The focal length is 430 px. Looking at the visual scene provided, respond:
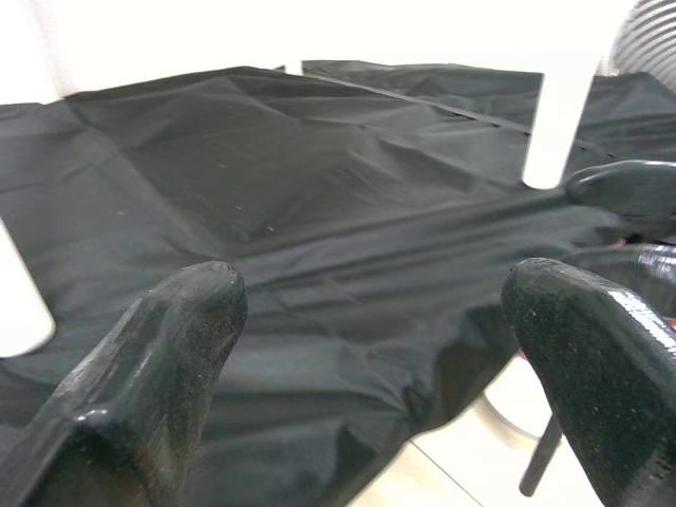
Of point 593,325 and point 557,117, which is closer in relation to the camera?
point 593,325

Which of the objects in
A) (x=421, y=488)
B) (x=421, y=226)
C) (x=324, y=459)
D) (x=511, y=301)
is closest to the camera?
(x=511, y=301)

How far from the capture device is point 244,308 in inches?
3.95

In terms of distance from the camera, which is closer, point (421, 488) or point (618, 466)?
point (618, 466)

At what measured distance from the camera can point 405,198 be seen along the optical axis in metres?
0.30

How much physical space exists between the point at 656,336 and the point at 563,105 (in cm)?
25.7

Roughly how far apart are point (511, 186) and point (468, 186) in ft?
0.11

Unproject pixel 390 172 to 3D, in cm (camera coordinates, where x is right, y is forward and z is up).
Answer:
(3.7, 33.0, 6.2)

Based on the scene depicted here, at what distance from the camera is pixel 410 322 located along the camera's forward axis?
198 mm

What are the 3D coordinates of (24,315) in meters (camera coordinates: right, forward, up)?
(-0.125, 0.168, -0.025)

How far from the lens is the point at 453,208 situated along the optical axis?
0.28 m

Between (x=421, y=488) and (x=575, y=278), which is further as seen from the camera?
(x=421, y=488)

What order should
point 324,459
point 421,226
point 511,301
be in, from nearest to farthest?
point 511,301 → point 324,459 → point 421,226

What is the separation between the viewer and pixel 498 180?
0.32m

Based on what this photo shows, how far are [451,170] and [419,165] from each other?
0.03 m

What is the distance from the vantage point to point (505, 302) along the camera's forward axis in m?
0.10

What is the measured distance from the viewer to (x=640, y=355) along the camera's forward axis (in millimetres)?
61

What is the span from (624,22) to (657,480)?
0.61m

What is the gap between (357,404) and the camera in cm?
16.4

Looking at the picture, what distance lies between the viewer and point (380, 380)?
0.17m

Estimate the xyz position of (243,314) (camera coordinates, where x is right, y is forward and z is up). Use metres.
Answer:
(-0.023, 0.100, -0.014)

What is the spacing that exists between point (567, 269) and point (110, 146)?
1.246 ft

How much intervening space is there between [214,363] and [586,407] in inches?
2.67
